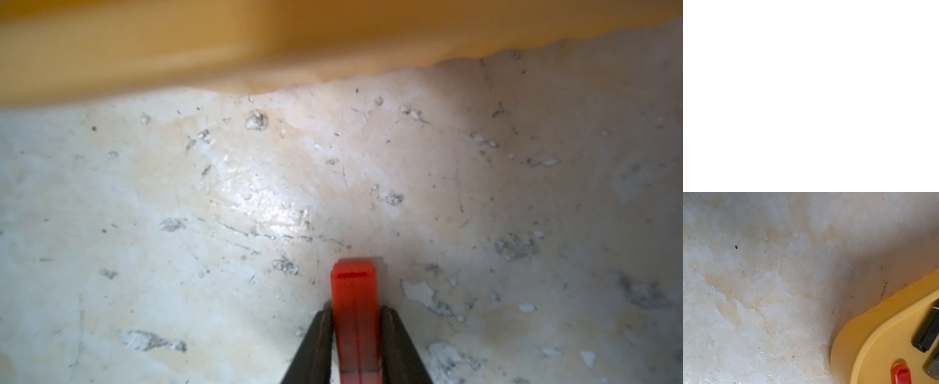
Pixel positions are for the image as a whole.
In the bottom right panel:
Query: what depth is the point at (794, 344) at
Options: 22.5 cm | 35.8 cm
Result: 22.5 cm
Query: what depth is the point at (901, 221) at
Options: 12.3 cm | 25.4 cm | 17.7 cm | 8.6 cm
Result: 25.4 cm
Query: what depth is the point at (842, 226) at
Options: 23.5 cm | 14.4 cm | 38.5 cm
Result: 23.5 cm
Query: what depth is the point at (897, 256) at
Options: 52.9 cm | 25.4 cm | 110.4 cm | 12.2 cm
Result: 25.4 cm
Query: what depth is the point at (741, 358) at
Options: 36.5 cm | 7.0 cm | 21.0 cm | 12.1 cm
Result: 21.0 cm
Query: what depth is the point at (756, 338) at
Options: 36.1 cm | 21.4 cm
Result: 21.4 cm
